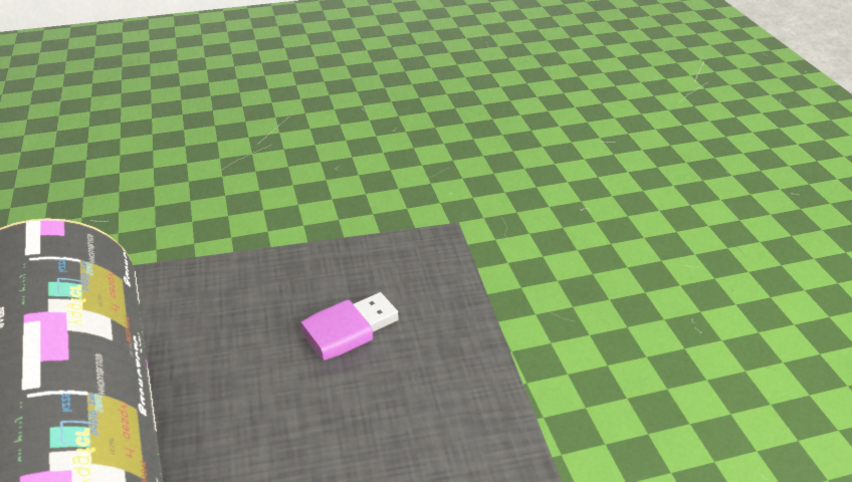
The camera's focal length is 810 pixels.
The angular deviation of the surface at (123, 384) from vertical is 33°.
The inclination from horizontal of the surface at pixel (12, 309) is 4°.
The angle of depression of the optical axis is 40°.
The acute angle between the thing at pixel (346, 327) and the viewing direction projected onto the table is 56°.
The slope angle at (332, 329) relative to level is 1°.
